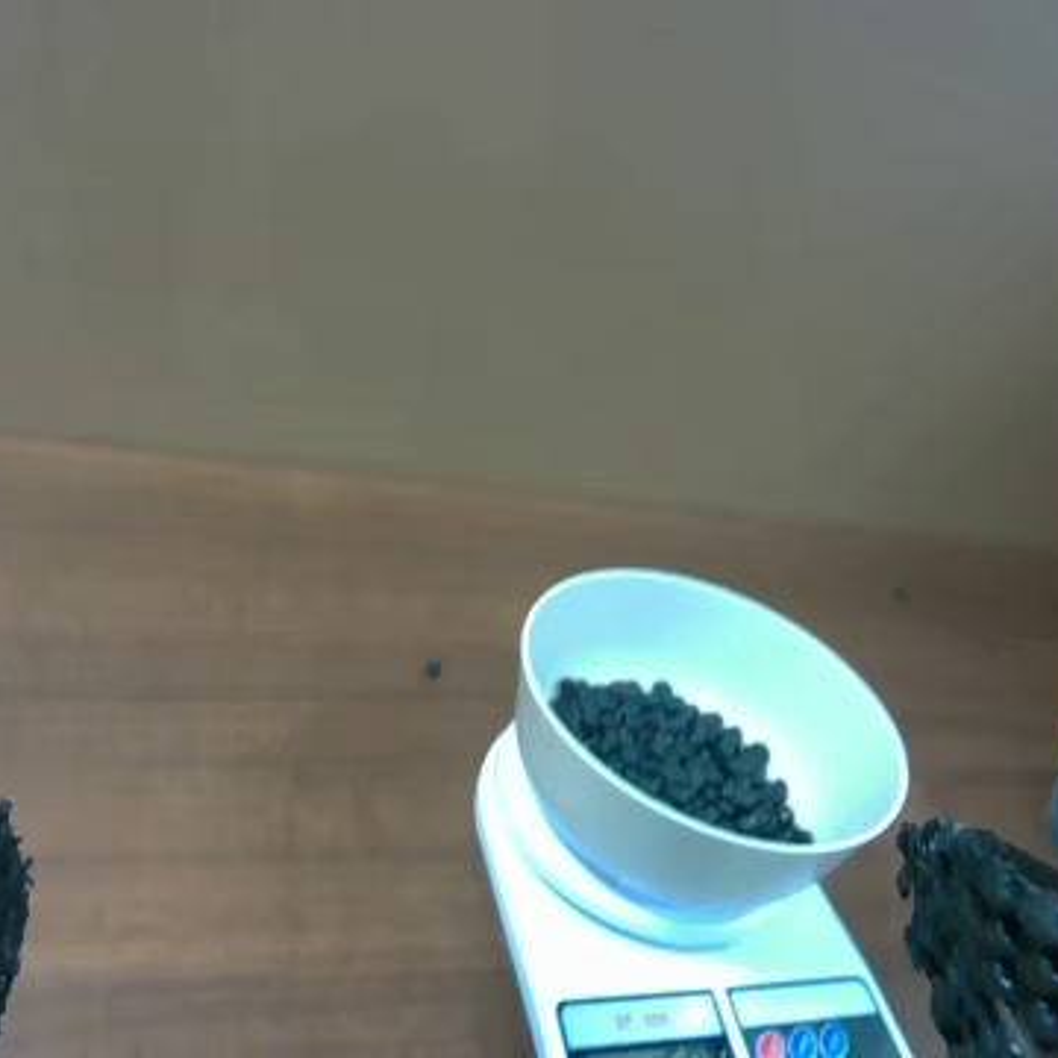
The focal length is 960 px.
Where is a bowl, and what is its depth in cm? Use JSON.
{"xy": [648, 627], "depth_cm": 46.9}
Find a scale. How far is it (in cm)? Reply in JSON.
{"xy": [653, 983], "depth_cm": 36.4}
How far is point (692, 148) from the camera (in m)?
0.606
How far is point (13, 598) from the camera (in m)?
0.483
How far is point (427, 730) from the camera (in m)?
0.480
